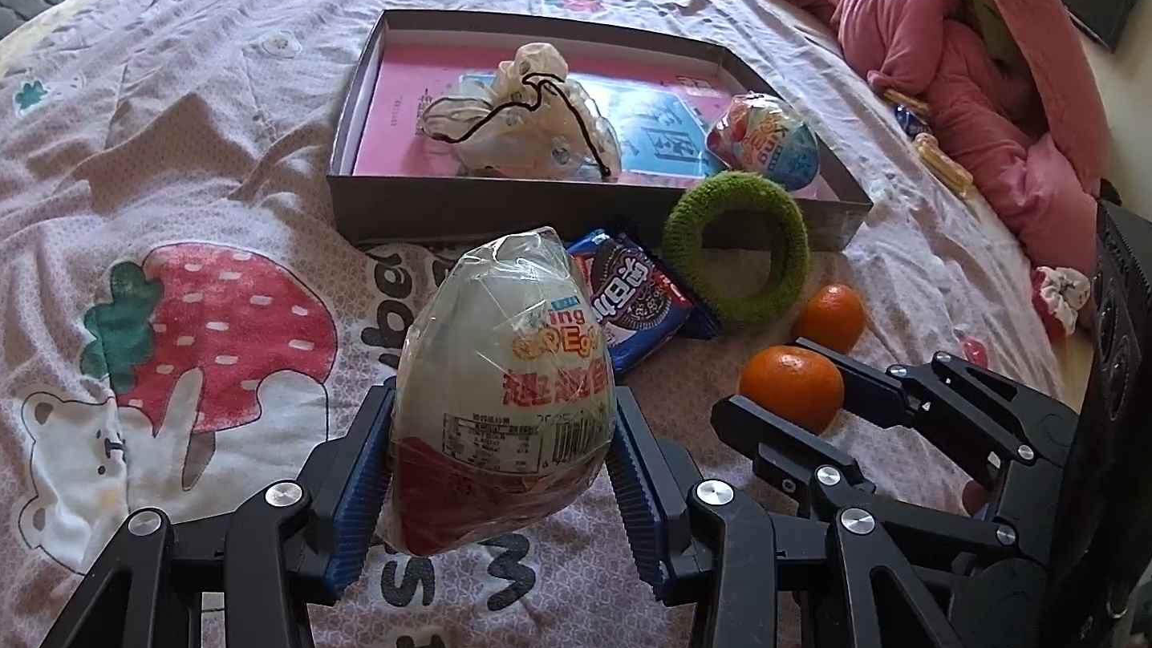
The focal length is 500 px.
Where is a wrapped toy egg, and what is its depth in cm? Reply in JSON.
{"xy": [505, 387], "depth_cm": 8.7}
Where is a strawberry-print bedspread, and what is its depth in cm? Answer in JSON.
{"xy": [111, 168], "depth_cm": 21.7}
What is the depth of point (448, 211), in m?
0.207
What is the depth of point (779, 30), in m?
0.547
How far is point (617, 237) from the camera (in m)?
0.200
